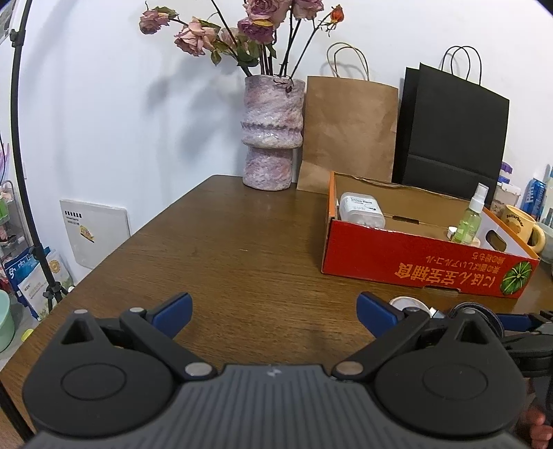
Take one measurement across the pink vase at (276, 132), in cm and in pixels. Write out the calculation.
Physical span ≈ 12.0 cm
Endpoints: (242, 131), (301, 134)
Span in pixels = √((301 − 242)² + (134 − 131)²) = 59 px
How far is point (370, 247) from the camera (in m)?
0.263
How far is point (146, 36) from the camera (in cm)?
50.9
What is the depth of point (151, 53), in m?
0.534
